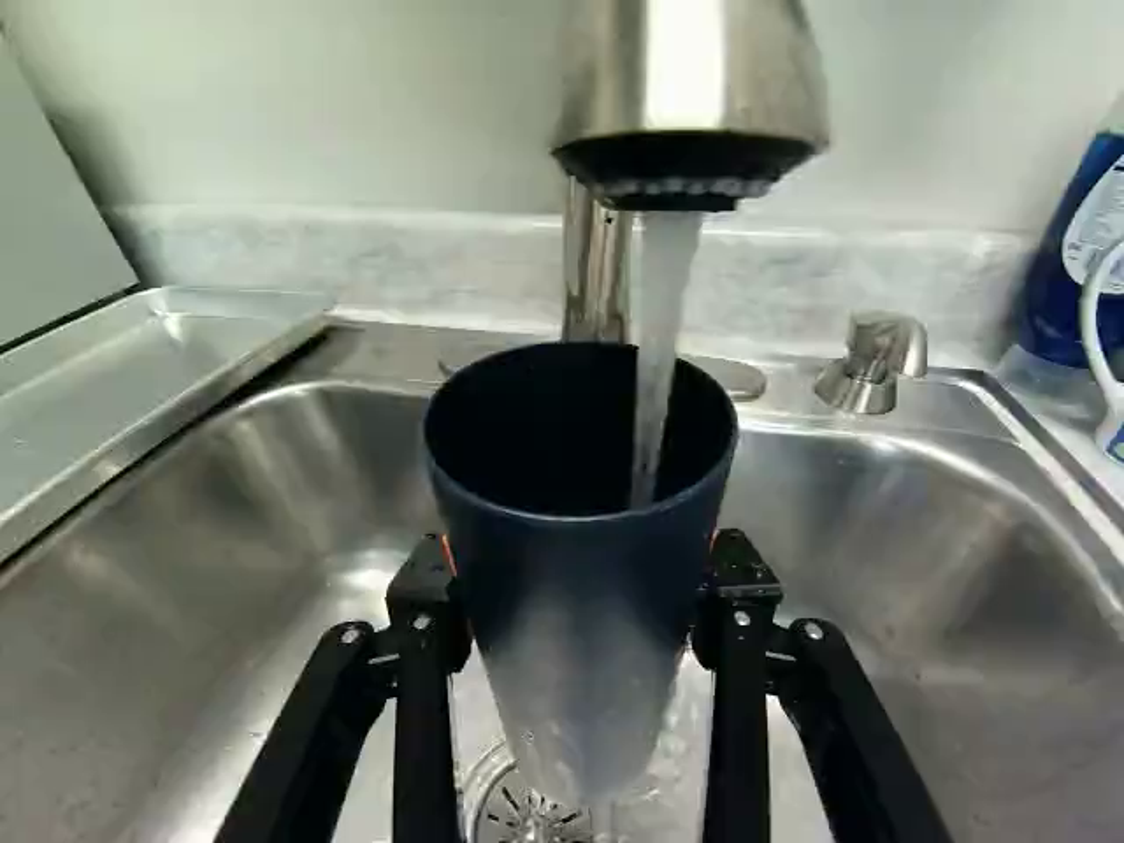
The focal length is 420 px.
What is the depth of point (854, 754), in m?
0.089
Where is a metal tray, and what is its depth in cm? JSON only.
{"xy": [118, 378], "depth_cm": 34.2}
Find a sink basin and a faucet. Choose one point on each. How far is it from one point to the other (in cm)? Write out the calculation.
Sink basin: pixel (931, 527), depth ≈ 27.1 cm
Faucet: pixel (887, 343), depth ≈ 26.7 cm
Offset in the image plane ≈ 12.3 cm
Depth offset = 27.1 - 26.7 = 0.4 cm
Straight-line distance = √(offset in the image plane² + depth offset²) = √(12.3² + 0.4²) = 12.3 cm
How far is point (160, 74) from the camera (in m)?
0.349
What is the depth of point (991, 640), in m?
0.248
